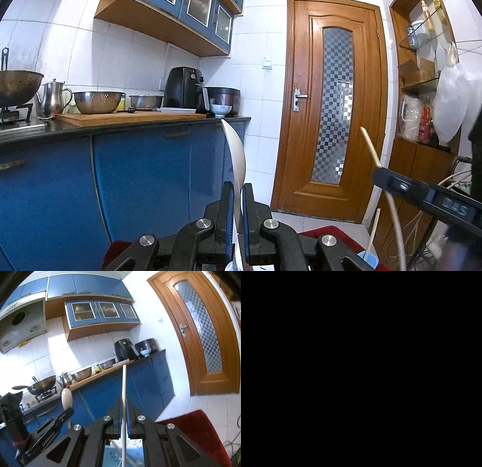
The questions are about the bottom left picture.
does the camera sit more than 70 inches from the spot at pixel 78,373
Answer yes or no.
No
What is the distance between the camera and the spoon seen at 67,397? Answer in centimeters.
18.8 centimeters or so.
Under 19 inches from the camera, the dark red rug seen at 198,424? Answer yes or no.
Yes
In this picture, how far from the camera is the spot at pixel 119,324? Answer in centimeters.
Estimated at 128.0 centimeters.
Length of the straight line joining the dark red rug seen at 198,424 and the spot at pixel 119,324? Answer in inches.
Looks like 54.2 inches.
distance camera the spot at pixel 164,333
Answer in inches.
Close to 48.9 inches.
